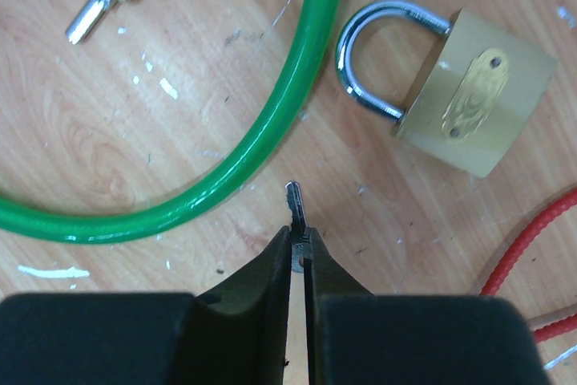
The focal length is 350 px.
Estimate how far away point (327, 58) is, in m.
0.13
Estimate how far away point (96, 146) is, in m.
0.14
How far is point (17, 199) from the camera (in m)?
0.15
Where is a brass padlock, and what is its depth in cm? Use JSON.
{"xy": [480, 84], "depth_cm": 11.9}
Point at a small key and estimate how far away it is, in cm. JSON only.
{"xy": [77, 38], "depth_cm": 13.0}
